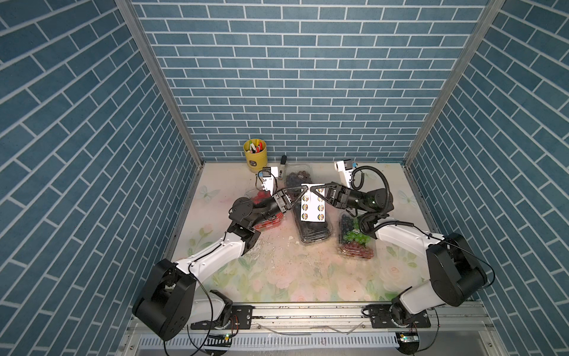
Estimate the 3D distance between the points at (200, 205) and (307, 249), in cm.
55.4
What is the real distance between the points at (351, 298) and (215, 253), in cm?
55.0
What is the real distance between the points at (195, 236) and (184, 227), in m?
0.076
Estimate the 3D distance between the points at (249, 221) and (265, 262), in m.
0.351
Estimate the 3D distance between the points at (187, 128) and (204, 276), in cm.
84.5
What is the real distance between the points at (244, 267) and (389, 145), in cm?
95.8
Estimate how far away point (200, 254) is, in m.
0.498
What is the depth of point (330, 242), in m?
0.934
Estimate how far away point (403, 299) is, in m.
0.644
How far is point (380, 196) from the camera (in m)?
0.600
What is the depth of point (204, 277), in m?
0.484
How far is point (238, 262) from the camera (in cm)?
87.8
